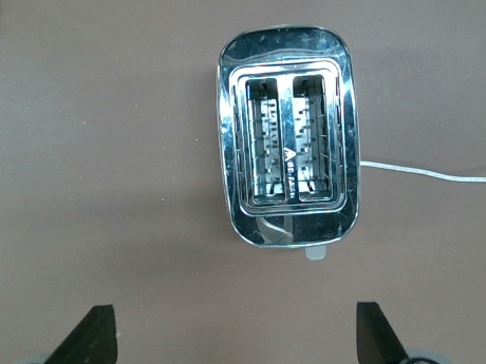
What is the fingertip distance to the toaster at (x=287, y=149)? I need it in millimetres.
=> 304 mm
